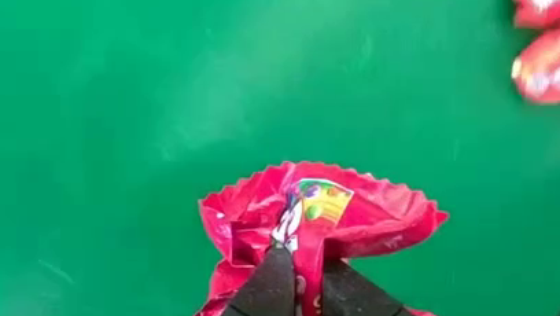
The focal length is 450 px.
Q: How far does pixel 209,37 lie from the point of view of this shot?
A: 17.5 cm
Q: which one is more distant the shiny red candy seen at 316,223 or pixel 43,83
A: pixel 43,83
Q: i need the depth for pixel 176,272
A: 17.5 cm
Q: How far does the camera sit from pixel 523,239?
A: 23.5 cm
